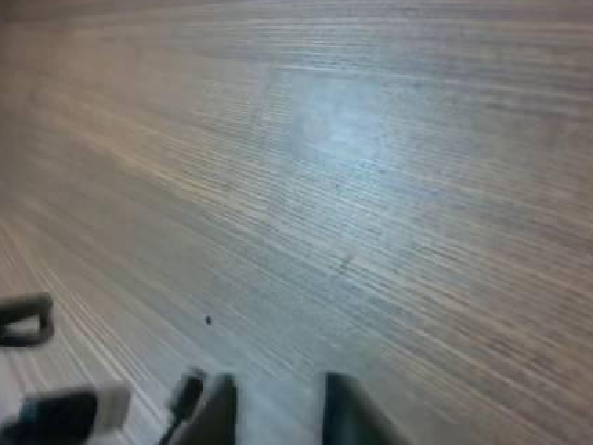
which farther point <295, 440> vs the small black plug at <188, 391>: the small black plug at <188, 391>
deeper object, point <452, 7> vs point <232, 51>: point <232, 51>
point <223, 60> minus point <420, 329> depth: 0.11 m
